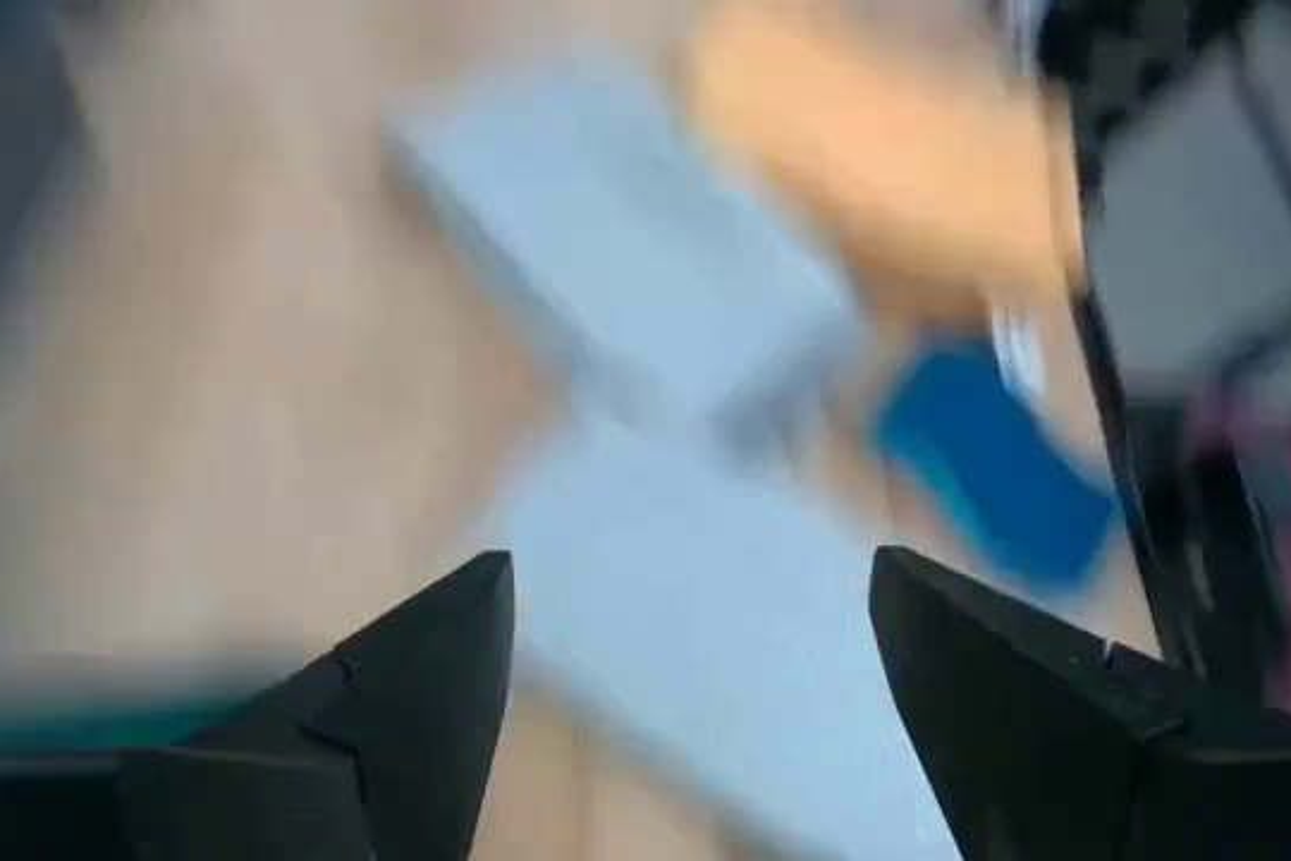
[request] Compute the real length of the small blue sponge at pixel (957, 429).
1. 7cm
2. 3cm
3. 11cm
4. 5cm
[reply] 3. 11cm
